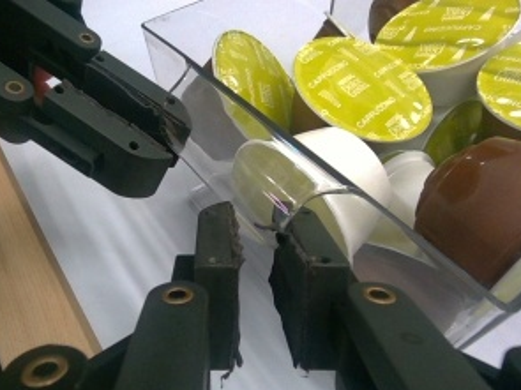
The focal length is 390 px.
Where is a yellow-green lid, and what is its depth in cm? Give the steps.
Pixel: (359, 89)
Edge pixels: (295, 57), (428, 123)
Span in pixels = √((428 - 295)² + (123 - 57)²) = 148 px
Physical span ≈ 5.2 cm
Distance from the camera = focal length · physical span / span in pixels = 390 · 5.2 / 148 = 13.7 cm
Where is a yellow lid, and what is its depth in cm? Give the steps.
Pixel: (442, 30)
Edge pixels: (377, 36), (505, 36)
Span in pixels = 505 - 377 = 128 px
Physical span ≈ 5.0 cm
Distance from the camera = focal length · physical span / span in pixels = 390 · 5.0 / 128 = 15.2 cm
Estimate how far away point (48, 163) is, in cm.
25.1
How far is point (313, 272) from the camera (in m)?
0.07
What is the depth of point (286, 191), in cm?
9.1
